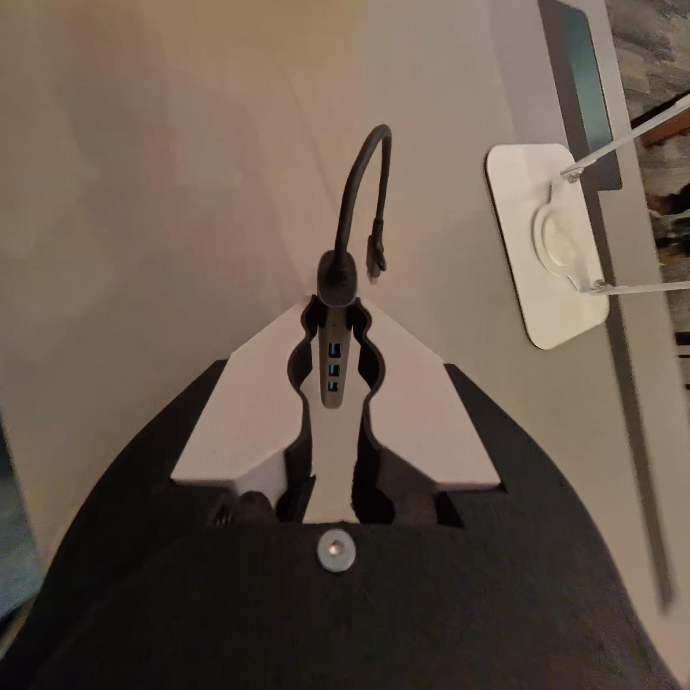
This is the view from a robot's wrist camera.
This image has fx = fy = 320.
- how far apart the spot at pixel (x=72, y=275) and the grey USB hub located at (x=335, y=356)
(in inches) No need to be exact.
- ~6 in.
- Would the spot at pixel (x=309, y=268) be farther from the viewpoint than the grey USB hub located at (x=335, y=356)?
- Yes.
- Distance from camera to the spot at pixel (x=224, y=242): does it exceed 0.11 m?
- Yes.
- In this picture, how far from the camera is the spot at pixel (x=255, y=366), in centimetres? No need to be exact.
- ~9 cm.
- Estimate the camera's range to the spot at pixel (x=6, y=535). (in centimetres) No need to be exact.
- ~20 cm.
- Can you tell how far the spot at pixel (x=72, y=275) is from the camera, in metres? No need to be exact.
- ~0.17 m.
